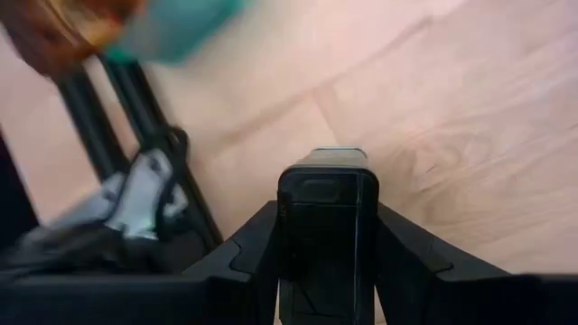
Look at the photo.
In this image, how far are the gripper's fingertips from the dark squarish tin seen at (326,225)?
0.022 meters
